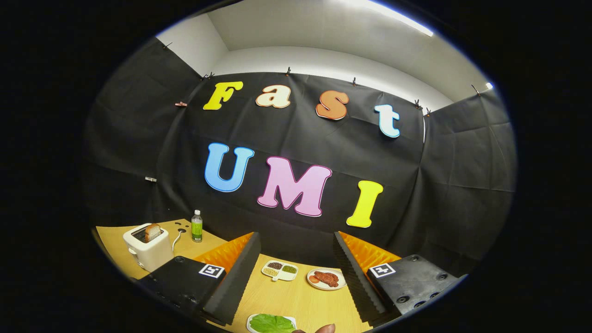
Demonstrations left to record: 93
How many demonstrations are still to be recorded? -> 93 demonstrations
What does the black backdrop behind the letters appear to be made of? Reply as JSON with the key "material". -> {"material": "fabric"}
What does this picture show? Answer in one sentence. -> A fisheye view shows a two-jawed gripper over a wooden table with food and dishes, in front of a dark backdrop with colorful letters.
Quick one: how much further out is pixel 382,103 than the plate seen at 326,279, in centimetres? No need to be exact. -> approximately 31 centimetres
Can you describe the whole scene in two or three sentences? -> A wide, round fisheye view looks past a black gripper with orange inner surfaces toward a light wooden table. On the table are a white toaster-like appliance, a small bottle with a green label, and several dishes of food. Behind it hangs a black backdrop with large colorful letters reading "Fast UMI", beneath a pale ceiling with a light.
